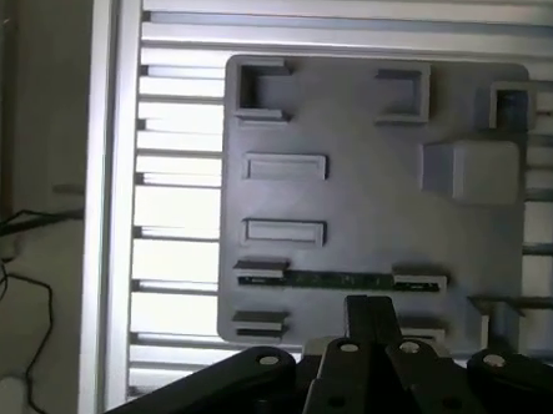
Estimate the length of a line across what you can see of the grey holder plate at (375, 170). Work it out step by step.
True size ≈ 21.6 cm
Opposite edges: (222, 199), (523, 209)
Apparent size = sqrt((523 - 222)^2 + (209 - 199)^2) = 301 px
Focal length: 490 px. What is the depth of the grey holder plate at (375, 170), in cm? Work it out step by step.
Distance = focal length * true size / apparent size = 490 * 21.6 / 301 = 35.2 cm
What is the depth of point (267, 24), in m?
0.361
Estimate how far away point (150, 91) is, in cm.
36.3
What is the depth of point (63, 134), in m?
1.203
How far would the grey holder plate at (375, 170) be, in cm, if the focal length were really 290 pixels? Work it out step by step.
Distance = focal length * true size / apparent size = 290 * 21.6 / 301 = 20.8 cm
